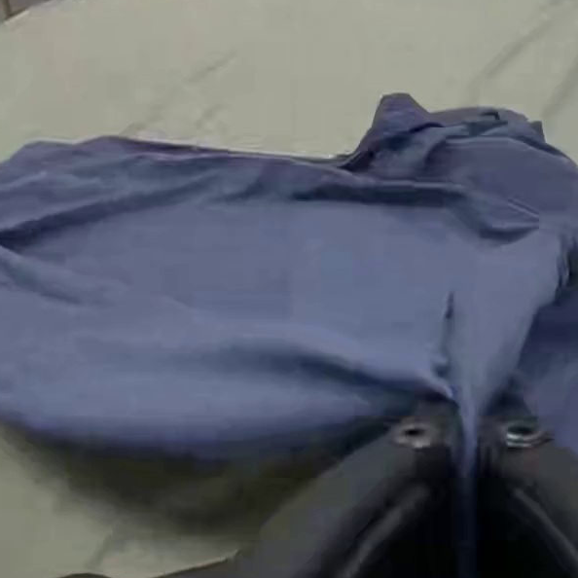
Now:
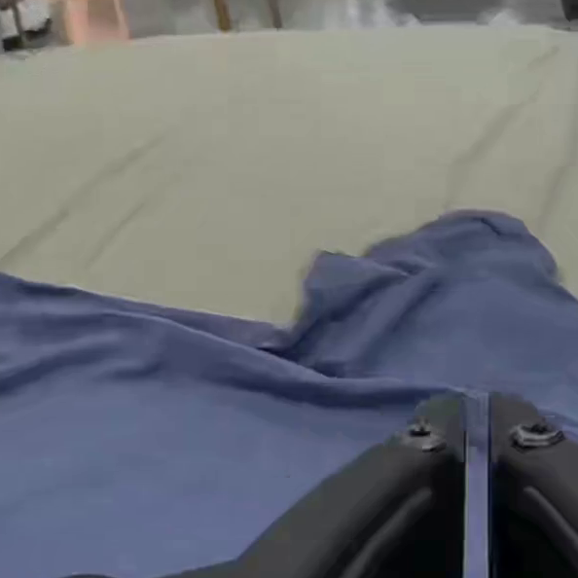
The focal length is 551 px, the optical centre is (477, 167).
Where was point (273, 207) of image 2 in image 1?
[323, 110]
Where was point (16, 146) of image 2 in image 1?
[91, 72]
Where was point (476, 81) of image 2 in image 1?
[503, 12]
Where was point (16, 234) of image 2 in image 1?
[99, 137]
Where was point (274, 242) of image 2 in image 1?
[323, 135]
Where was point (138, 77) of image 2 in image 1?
[200, 11]
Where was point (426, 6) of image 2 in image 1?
out of view
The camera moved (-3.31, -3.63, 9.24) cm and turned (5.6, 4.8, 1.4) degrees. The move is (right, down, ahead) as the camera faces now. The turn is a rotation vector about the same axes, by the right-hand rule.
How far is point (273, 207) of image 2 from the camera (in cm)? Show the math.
In image 1: (323, 110)
Lens distortion: too large to triangulate
Estimated depth ≈ 46.3 cm
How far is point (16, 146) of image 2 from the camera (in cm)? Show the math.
In image 1: (91, 72)
Lens distortion: too large to triangulate
Estimated depth ≈ 59.0 cm
